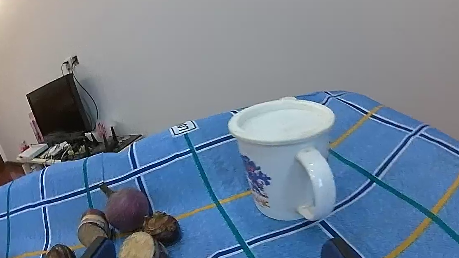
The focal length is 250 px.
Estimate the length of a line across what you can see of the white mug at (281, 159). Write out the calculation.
Real span ≈ 13.0 cm
Endpoints: (281, 98), (282, 221)
Span in the image = √((282 − 281)² + (221 − 98)²) = 123 px
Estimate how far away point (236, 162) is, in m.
0.321
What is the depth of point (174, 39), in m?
1.185
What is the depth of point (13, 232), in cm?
27.6
